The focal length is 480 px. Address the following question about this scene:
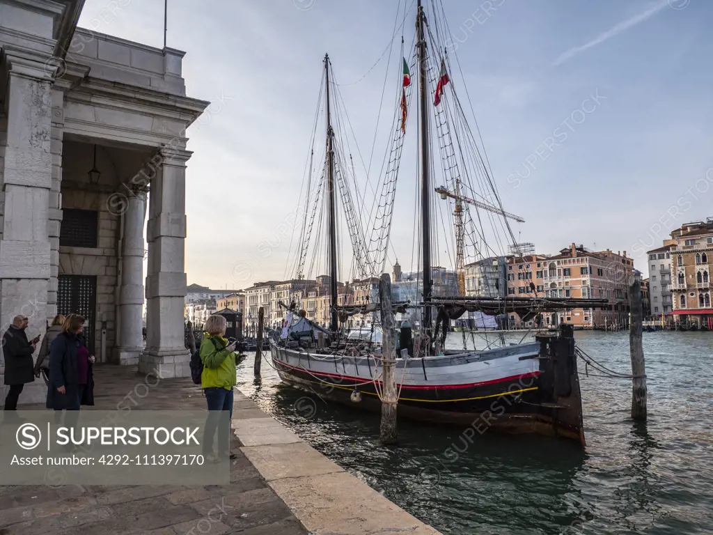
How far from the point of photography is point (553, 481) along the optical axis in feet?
28.9

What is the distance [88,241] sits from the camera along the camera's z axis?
16.7 meters

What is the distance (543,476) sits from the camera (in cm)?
910

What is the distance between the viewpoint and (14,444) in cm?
591

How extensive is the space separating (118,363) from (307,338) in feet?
30.5

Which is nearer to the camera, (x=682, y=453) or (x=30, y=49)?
(x=30, y=49)

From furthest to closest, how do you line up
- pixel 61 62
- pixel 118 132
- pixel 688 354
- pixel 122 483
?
pixel 688 354 → pixel 118 132 → pixel 61 62 → pixel 122 483

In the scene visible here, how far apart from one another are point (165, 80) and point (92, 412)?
962cm

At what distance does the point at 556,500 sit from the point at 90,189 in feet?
55.1

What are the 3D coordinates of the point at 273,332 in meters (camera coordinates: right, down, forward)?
(-4.70, 3.71, 27.09)

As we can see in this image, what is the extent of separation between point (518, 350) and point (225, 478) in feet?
28.0

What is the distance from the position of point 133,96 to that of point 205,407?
8.57 m

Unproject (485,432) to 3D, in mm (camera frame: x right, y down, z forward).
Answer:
(3300, 4225, 12148)

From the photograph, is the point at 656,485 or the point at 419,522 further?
the point at 656,485

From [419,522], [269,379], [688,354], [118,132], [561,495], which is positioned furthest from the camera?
[688,354]

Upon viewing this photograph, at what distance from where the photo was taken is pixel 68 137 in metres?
12.1

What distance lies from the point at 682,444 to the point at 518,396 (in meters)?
4.10

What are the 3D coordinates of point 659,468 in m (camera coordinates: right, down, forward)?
(6.22, 4.12, 9.75)

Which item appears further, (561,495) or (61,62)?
(61,62)

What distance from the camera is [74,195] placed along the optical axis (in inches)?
649

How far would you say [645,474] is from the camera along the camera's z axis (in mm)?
9398

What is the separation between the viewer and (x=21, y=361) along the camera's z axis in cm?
699

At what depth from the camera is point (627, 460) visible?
10.3m
